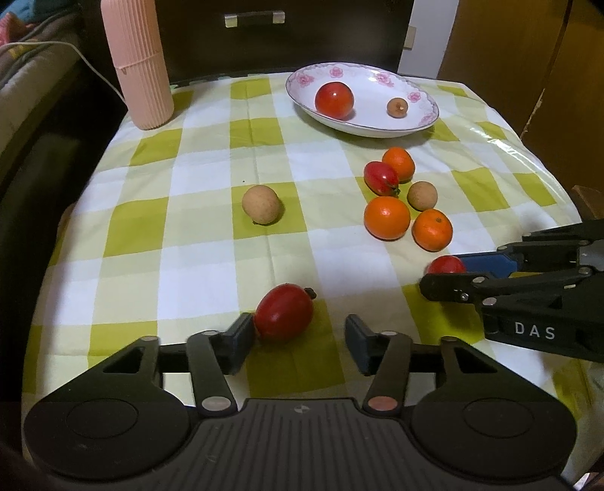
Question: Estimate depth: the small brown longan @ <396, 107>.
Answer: Around 28.9 centimetres

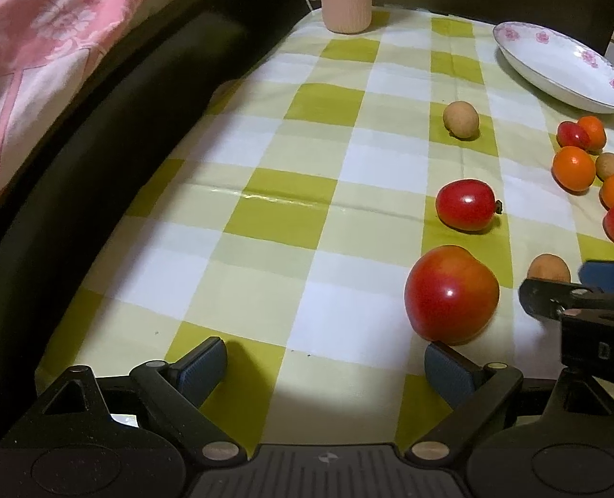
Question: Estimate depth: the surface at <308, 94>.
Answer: Around 28.5 centimetres

